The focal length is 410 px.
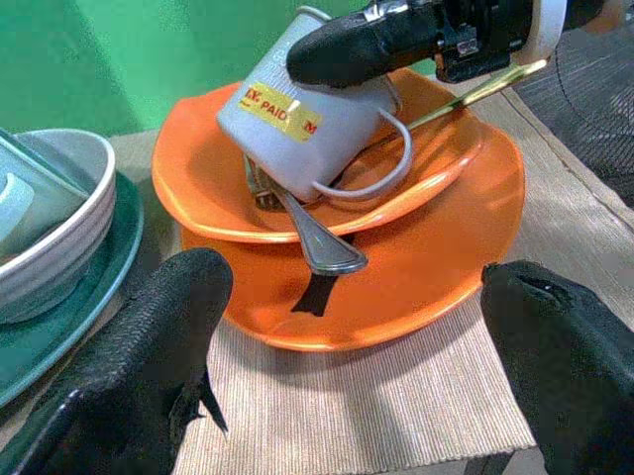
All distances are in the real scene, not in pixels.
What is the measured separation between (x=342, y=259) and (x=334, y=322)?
0.137 ft

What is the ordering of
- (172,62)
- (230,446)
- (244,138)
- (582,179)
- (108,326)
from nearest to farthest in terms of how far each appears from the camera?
1. (108,326)
2. (230,446)
3. (244,138)
4. (582,179)
5. (172,62)

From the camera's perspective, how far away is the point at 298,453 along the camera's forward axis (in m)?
0.164

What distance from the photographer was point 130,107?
37.1cm

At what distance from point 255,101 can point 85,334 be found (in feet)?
0.483

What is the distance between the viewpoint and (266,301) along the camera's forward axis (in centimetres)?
20.5

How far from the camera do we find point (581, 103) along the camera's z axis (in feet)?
1.721

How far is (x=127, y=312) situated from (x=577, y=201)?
25.3cm

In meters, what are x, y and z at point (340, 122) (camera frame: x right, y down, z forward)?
(0.010, -0.057, 0.200)

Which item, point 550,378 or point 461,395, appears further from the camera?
point 461,395

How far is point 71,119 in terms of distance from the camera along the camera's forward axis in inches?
14.66

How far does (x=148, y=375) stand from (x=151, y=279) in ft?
0.073

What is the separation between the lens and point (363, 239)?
235mm

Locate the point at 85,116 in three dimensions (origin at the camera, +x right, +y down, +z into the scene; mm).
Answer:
(-218, -113, 372)

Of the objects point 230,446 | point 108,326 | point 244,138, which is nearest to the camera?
point 108,326

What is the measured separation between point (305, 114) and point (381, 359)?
122 millimetres

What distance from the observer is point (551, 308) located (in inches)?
2.88

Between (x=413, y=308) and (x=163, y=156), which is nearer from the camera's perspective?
(x=413, y=308)

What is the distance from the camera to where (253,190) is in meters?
0.241

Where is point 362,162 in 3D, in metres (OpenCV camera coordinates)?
(0.026, -0.047, 0.254)

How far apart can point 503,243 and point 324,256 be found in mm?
99

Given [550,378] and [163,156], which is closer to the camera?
[550,378]

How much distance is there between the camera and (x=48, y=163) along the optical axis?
0.228m
